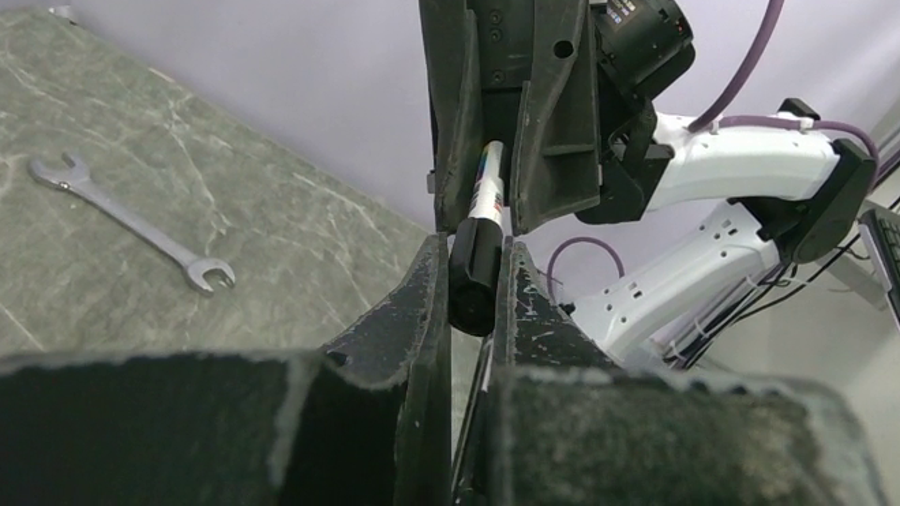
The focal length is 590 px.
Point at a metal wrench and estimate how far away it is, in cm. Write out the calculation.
Pixel: (70, 179)
Edges: (60, 170), (229, 286)
Size in pixels = sqrt((229 - 60)^2 + (286 - 170)^2) = 205 px
Physical size: about 19.8 cm
Depth = focal length * physical size / size in pixels = 590 * 19.8 / 205 = 57.0 cm
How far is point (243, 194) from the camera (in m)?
0.689
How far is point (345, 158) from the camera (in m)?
0.852
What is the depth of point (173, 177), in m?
0.650
